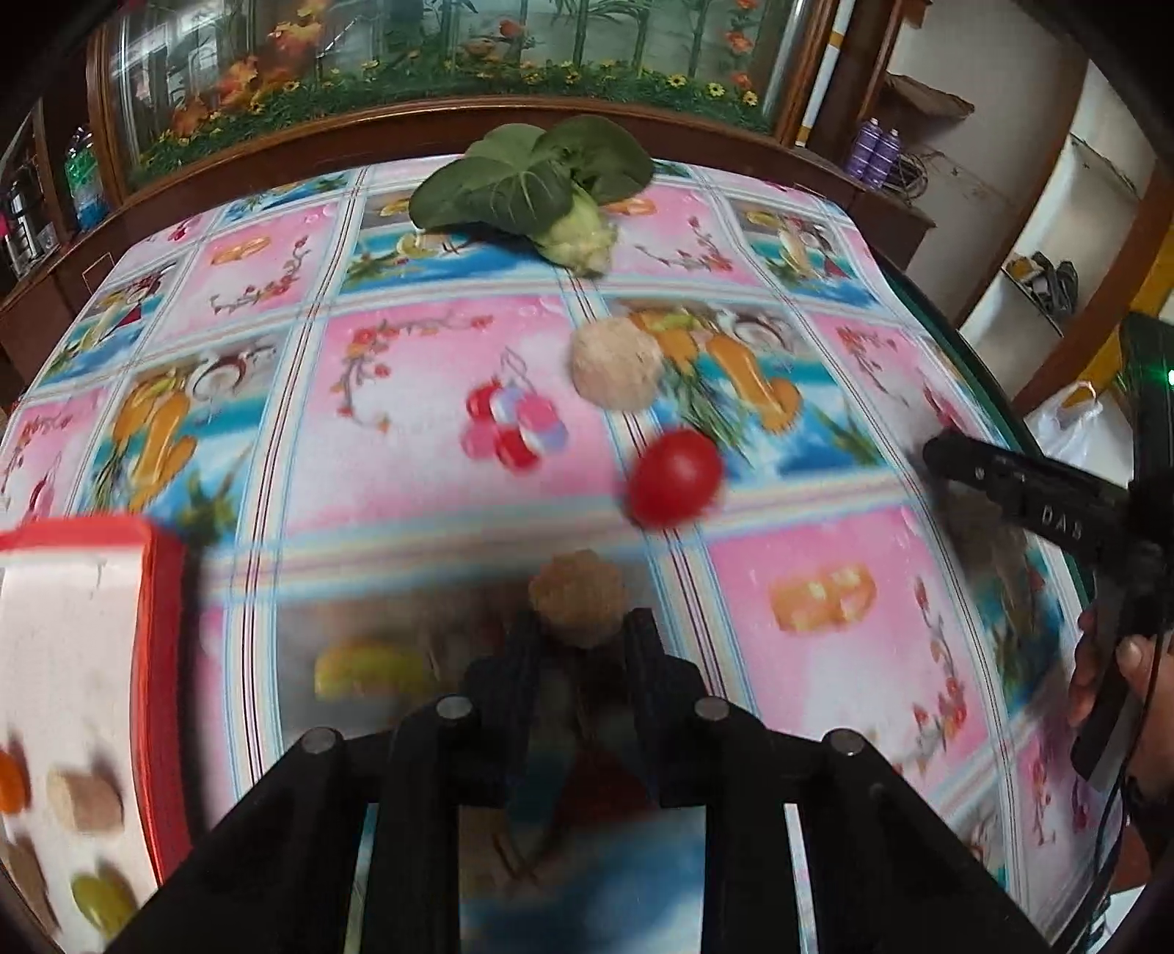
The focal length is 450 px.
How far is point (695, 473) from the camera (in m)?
0.131
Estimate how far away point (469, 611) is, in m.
0.127
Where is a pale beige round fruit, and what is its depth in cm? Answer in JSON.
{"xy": [615, 364], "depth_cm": 15.5}
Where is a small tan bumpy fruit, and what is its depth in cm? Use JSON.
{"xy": [578, 599], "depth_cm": 11.5}
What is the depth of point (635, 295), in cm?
22.5
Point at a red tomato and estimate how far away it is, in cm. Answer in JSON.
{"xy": [676, 478], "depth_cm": 13.1}
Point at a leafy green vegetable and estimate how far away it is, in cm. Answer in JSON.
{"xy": [536, 191], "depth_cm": 19.3}
